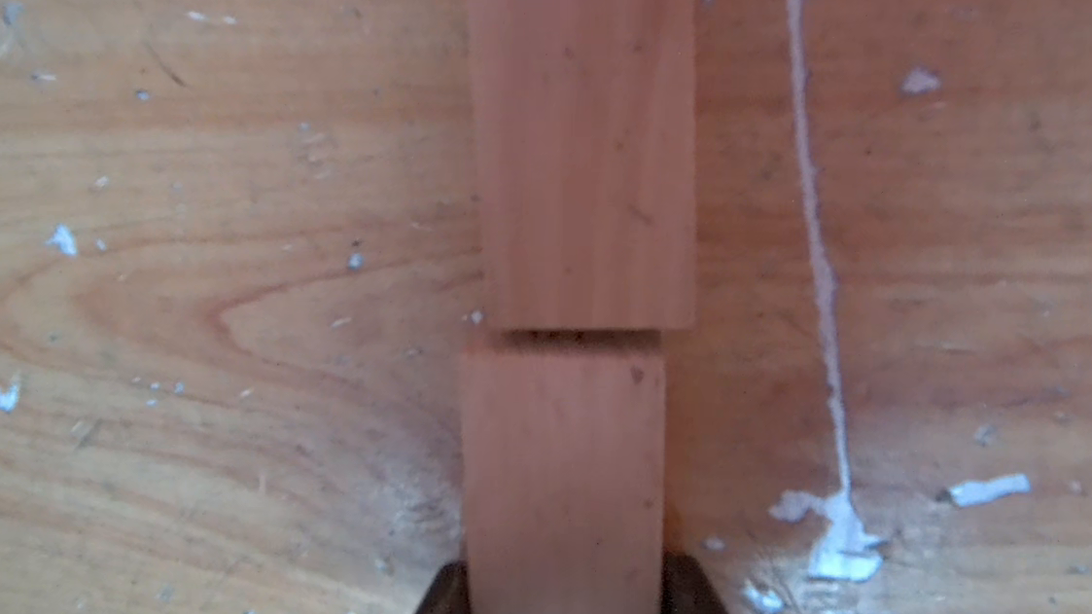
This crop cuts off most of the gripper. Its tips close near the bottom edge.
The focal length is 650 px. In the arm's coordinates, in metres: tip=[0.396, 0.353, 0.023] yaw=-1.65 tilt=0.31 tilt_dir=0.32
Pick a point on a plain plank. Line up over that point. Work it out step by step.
Plain plank: pixel (560, 461)
Going straight down, the gripper lands at: (575, 597)
Offset right in the picture ≈ -0.001 m
Offset up in the picture ≈ 0.025 m
Picture right, in the arm's axes = (cos(yaw), sin(yaw)) = (cos(-1.65), sin(-1.65)) = (-0.079, -0.997)
Picture up, in the arm's axes = (-sin(yaw), cos(yaw)) = (0.997, -0.079)
Move = offset right × picture right + offset up × picture up = -0.001 × (-0.079, -0.997) + 0.025 × (0.997, -0.079) = (0.025, -0.001) m
New position = tip + move = (0.396, 0.353) + (0.025, -0.001) = (0.421, 0.352) m
Length of the move = √(0.025² + (-0.001)²) = 0.025 m
Lined up before the move (within 0.02 m)? 0.025 ≥ 0.02, so no
